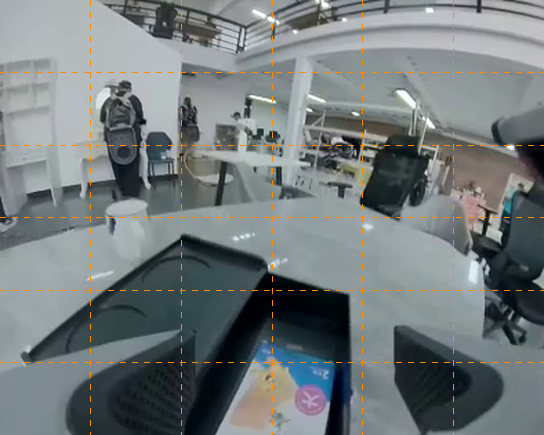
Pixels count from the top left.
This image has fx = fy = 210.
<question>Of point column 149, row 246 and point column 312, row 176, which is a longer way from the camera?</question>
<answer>Point column 312, row 176.</answer>
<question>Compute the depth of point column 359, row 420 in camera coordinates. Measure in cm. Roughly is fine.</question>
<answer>15 centimeters.</answer>
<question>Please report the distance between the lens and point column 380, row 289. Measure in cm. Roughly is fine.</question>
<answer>35 centimeters.</answer>
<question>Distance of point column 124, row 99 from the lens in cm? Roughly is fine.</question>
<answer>218 centimeters.</answer>
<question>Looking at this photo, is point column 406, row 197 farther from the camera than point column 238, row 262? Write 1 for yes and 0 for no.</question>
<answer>1</answer>
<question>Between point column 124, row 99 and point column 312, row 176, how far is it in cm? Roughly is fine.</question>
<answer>319 centimeters.</answer>
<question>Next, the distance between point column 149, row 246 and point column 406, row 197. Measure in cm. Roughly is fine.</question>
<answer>169 centimeters.</answer>
